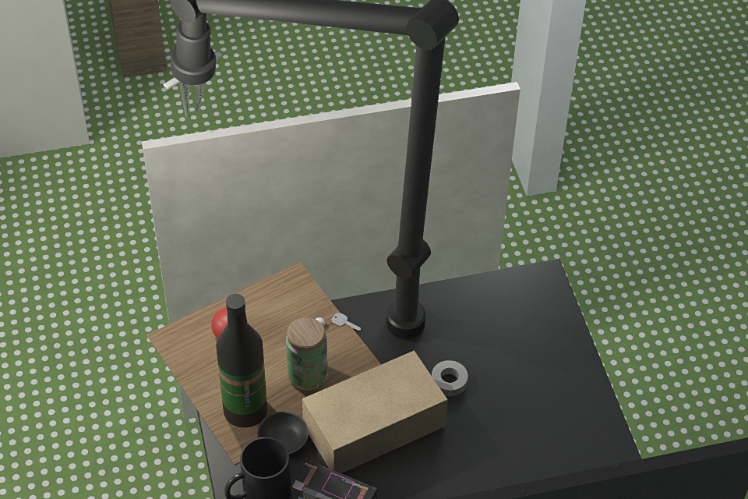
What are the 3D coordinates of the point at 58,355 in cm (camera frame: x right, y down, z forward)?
(-75.9, 25.5, 361.1)

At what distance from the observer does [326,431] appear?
2.464 metres

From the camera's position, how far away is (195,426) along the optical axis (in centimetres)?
348.6

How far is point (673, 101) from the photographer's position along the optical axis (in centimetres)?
419.9

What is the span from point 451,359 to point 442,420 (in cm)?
14.8

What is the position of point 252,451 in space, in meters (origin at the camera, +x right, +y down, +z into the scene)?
(-0.198, 0.327, 2.445)

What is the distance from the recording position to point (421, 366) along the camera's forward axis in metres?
2.551

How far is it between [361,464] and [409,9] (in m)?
0.793

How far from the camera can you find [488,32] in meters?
4.375

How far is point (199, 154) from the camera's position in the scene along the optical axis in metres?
2.851

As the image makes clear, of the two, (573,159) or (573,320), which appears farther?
(573,159)

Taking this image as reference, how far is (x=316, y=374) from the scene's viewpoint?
2.580 metres

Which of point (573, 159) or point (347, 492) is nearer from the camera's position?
point (347, 492)

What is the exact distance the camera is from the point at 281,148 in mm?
2890

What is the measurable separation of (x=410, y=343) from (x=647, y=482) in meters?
0.734

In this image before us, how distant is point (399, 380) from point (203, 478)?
3.315 feet

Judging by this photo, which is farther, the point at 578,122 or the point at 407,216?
the point at 578,122

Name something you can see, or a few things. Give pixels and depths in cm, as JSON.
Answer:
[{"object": "key", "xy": [343, 321], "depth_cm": 270.9}]
